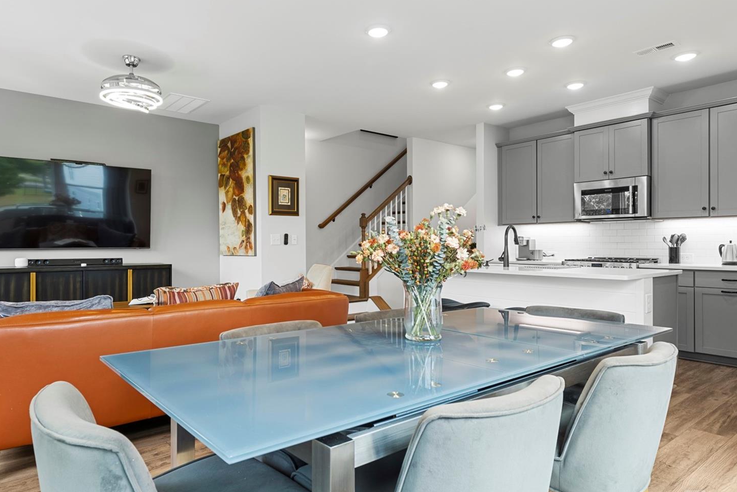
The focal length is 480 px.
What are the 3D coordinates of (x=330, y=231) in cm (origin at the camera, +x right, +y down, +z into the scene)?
(-63, -24, 767)

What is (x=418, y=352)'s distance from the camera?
1652 mm

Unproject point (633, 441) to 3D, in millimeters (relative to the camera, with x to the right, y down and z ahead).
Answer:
(752, 559, 1454)

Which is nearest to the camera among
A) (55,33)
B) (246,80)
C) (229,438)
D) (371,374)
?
(229,438)

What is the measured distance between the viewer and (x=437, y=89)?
16.4ft

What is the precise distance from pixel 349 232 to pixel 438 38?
4517mm

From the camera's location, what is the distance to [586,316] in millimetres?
2585

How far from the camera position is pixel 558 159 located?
597cm

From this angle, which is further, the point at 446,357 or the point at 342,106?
the point at 342,106

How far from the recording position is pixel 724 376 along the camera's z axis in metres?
4.27

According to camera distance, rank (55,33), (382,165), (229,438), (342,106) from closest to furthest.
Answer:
1. (229,438)
2. (55,33)
3. (342,106)
4. (382,165)

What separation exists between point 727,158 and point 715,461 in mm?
3268

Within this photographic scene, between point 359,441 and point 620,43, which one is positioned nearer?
point 359,441

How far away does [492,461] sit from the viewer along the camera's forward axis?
3.14ft

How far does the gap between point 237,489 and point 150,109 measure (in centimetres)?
376

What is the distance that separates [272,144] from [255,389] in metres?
4.55

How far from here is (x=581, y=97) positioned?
5404mm

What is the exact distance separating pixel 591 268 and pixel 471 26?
88.3 inches

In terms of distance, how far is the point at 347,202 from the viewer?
781 cm

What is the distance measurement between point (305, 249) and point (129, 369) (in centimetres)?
487

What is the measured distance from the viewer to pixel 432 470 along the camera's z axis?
3.08ft

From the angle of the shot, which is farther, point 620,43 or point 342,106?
point 342,106

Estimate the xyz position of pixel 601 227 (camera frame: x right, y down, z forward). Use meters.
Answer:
(2.72, -0.22, 5.90)
